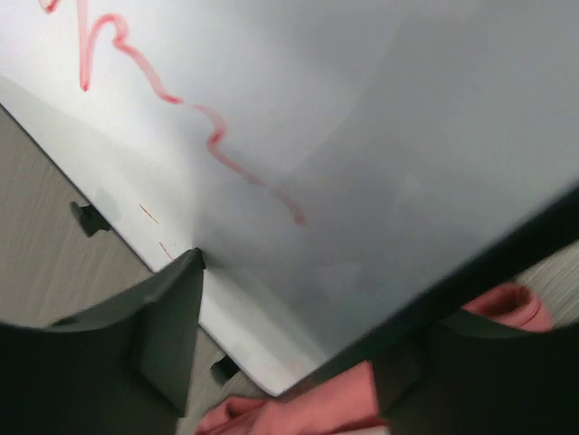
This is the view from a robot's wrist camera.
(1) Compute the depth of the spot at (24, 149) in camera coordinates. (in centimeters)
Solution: The depth is 29.4 cm.
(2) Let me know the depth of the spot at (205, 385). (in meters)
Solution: The spot at (205, 385) sits about 0.094 m away.
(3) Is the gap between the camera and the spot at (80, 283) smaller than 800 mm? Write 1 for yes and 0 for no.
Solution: 1
